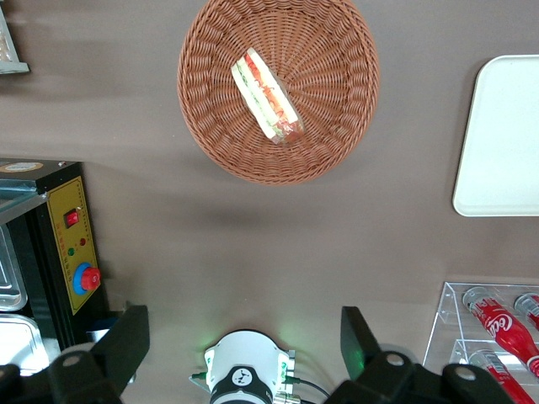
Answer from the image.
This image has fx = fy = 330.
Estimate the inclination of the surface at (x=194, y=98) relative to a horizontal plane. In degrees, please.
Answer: 60
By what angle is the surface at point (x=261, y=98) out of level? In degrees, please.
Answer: 44
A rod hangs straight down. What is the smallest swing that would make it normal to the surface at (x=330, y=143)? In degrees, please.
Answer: 57
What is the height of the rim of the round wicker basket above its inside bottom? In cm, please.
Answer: 4.4
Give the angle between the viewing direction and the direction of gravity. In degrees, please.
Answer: 21
